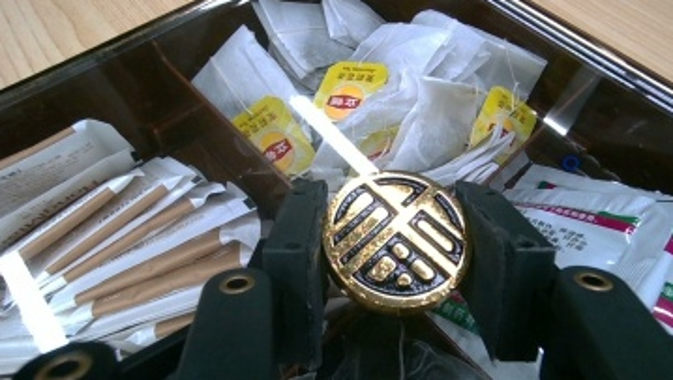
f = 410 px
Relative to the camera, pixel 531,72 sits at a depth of 6.8 inches.
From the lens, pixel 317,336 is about 3.1 inches away.
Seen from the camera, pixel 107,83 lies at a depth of 6.0 inches.
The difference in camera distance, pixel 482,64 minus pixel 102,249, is 1.4 inches.
